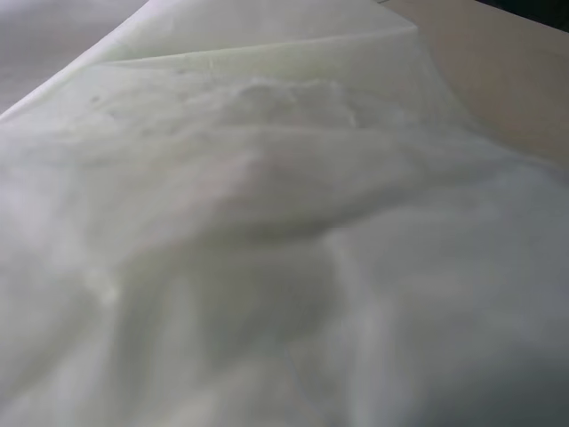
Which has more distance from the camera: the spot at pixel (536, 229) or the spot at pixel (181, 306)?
the spot at pixel (536, 229)
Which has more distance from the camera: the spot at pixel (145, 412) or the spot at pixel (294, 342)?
the spot at pixel (294, 342)
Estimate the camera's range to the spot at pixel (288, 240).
16.0 cm
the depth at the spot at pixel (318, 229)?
16.9 cm
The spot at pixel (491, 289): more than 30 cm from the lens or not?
no
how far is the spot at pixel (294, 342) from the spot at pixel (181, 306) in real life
5.2 cm
